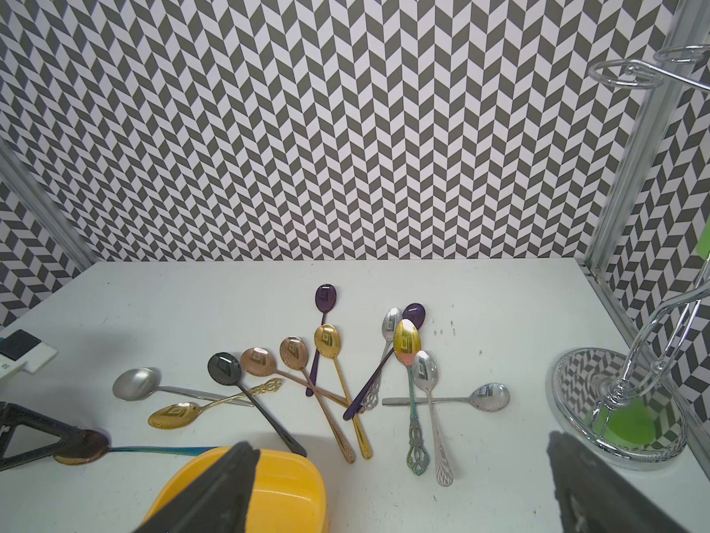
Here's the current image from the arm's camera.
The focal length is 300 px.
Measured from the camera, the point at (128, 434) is 40.5 centimetres away.
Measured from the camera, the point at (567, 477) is 7.4 centimetres away.
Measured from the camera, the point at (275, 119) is 53.8 centimetres away.
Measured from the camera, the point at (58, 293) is 67.0 centimetres away.
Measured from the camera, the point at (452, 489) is 31.2 centimetres away.
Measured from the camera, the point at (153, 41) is 50.5 centimetres away.
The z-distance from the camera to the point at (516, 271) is 57.2 centimetres.
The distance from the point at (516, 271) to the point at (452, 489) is 40.2 centimetres.
